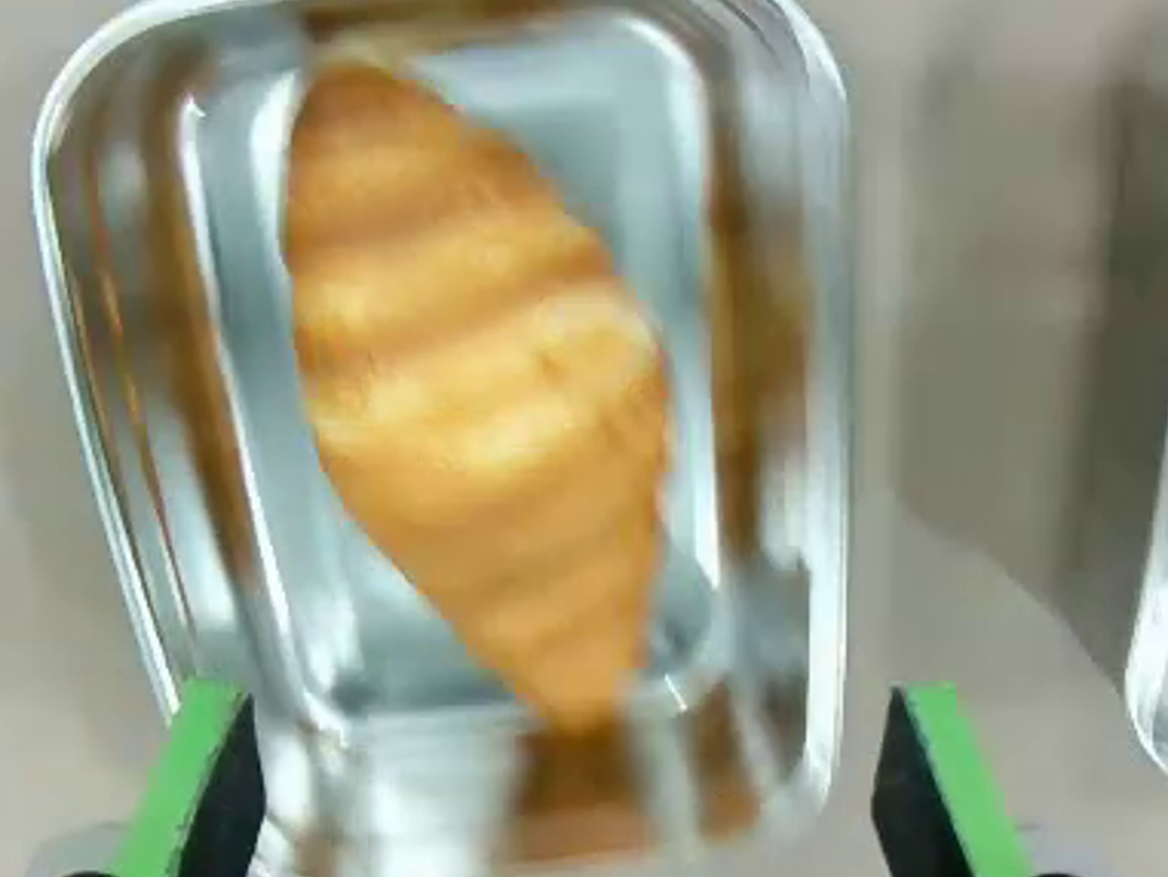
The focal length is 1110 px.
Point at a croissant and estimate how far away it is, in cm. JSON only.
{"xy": [479, 409], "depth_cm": 19.0}
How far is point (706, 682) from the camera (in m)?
0.252
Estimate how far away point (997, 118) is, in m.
0.227
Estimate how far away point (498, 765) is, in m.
0.249
